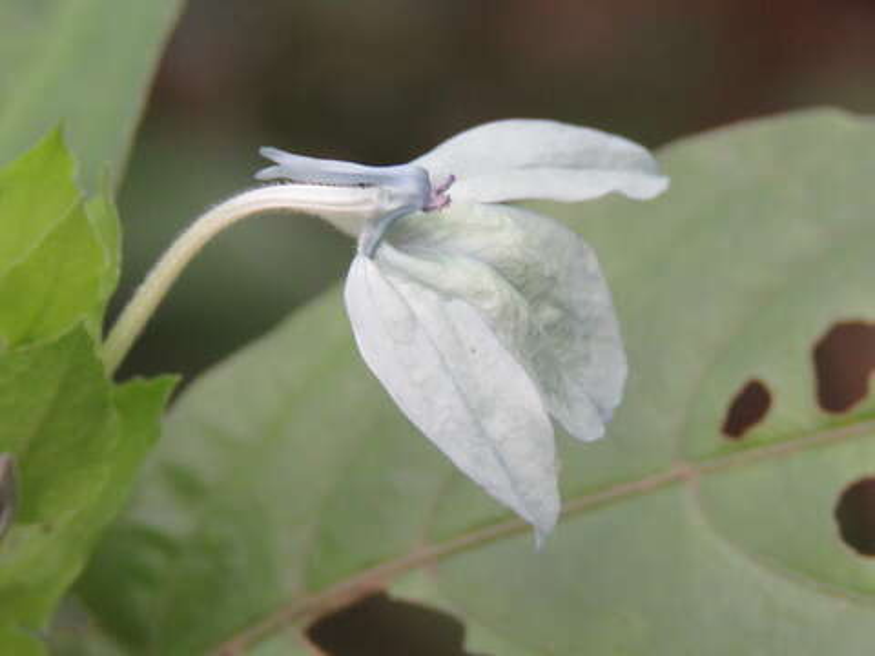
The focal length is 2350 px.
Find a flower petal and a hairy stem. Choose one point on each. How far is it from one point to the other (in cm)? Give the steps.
Flower petal: at (458, 387), depth ~ 12.7 cm
Hairy stem: at (210, 228), depth ~ 13.7 cm
Difference across the image ~ 1.7 cm
Depth difference = 13.7 - 12.7 = 1.0 cm
Distance = sqrt(difference across the image**2 + depth difference**2) = sqrt(1.7**2 + 1.0**2) = 2.0 cm
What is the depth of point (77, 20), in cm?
17.5
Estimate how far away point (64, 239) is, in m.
0.14
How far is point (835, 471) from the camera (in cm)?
15.6
